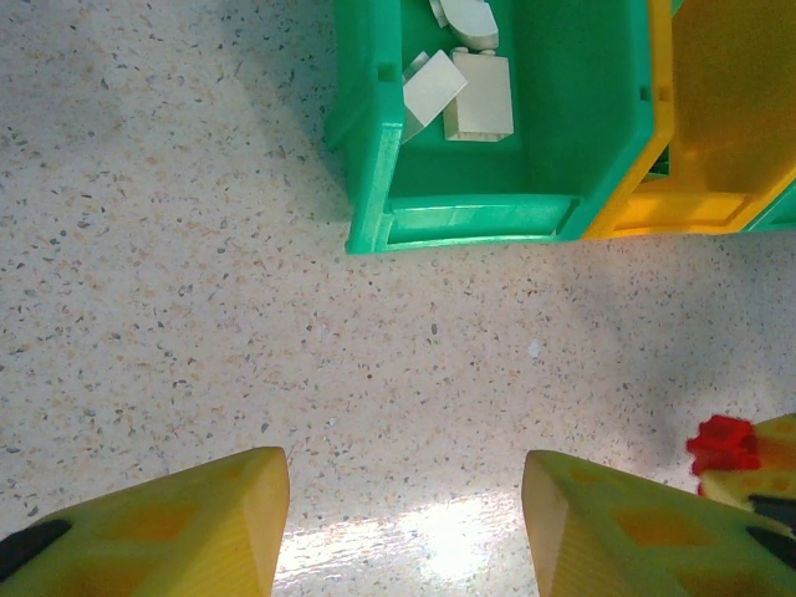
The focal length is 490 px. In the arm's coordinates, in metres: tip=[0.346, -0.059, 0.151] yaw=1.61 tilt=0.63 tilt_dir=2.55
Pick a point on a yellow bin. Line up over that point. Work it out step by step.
Yellow bin: pixel (721, 124)
Where the gripper would land: (286, 377)
Offset right in the picture: about 0.248 m
Offset up in the picture: about 0.141 m
Picture right, in the arm's axes = (cos(yaw), sin(yaw)) = (cos(1.61), sin(1.61)) = (-0.039, 0.999)
Picture up, in the arm's axes = (-sin(yaw), cos(yaw)) = (-0.999, -0.039)
Move = offset right * picture right + offset up * picture up = 0.248 * (-0.039, 0.999) + 0.141 * (-0.999, -0.039) = (-0.151, 0.242) m
Goal = tip + move = (0.346, -0.059) + (-0.151, 0.242) = (0.195, 0.183) m
Distance to move = sqrt((-0.151)^2 + 0.242^2) = 0.285 m
Lined up before the move (within 0.02 m)? 0.285 >= 0.02, so no
